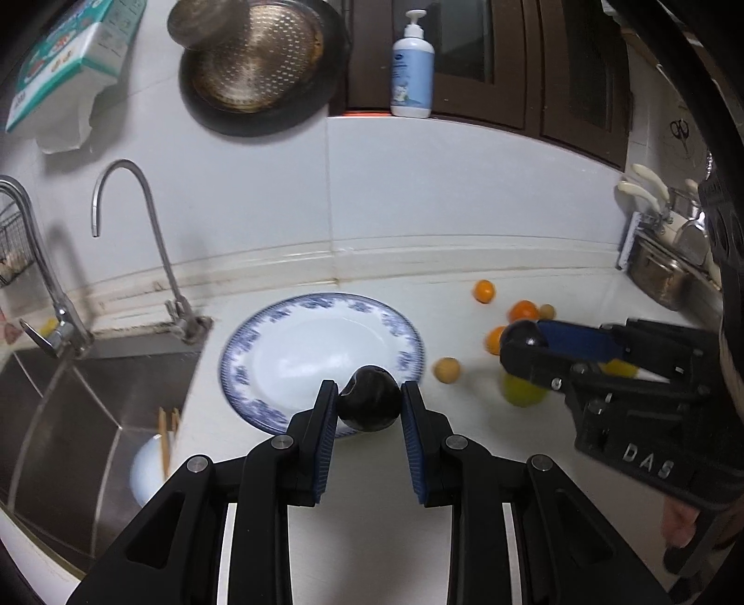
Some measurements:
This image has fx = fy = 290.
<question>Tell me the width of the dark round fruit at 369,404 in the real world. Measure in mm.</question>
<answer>approximately 25 millimetres</answer>
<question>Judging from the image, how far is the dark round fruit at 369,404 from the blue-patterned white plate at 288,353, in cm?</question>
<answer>approximately 21.9 centimetres</answer>
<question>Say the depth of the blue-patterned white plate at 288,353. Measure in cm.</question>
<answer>approximately 30.9 centimetres</answer>
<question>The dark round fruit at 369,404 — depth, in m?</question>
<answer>approximately 0.109 metres</answer>
